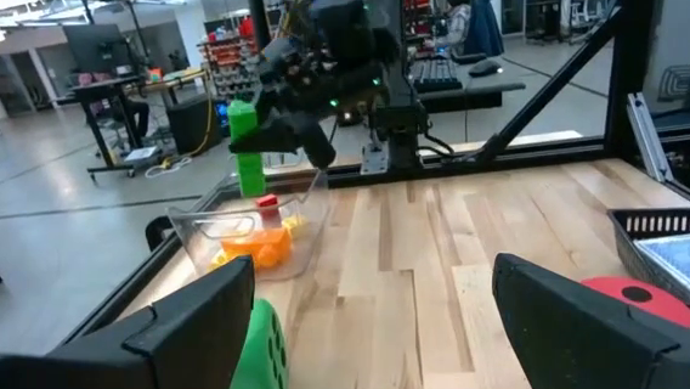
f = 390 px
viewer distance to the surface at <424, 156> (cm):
75.5
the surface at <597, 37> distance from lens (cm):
61.2
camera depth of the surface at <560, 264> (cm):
43.7
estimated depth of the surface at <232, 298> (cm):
8.7
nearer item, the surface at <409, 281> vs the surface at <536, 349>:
surface at <536, 349>
